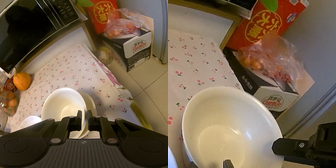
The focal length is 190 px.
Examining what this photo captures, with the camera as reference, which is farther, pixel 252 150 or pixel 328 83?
pixel 328 83

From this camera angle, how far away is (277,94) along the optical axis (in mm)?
713

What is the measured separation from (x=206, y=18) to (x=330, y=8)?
53.6cm

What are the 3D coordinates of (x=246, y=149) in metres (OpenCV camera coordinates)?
(-0.005, 0.077, 0.210)

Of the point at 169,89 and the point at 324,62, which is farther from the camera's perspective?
the point at 324,62

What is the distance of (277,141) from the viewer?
17.9 cm

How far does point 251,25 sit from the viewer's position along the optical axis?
2.330 ft

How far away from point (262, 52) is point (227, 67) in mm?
293

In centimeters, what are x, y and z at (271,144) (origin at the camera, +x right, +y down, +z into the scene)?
(2.4, 6.7, 20.5)

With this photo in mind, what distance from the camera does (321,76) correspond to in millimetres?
754

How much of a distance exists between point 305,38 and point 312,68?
0.136 meters

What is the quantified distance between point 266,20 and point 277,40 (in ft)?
0.301

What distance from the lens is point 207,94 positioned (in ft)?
0.623

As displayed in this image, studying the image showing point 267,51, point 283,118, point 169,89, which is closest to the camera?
point 169,89

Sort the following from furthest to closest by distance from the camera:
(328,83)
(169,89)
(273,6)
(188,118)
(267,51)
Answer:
(328,83) > (267,51) > (273,6) > (169,89) > (188,118)

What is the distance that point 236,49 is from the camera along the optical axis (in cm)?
76.3

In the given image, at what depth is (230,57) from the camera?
2.453ft

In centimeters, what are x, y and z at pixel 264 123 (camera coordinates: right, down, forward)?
(1.6, 4.6, 21.5)

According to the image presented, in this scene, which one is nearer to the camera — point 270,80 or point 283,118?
point 270,80

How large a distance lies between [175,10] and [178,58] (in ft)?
0.537

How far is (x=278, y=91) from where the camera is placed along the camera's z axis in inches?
27.70

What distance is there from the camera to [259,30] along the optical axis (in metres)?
0.742

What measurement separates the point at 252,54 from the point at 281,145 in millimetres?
546
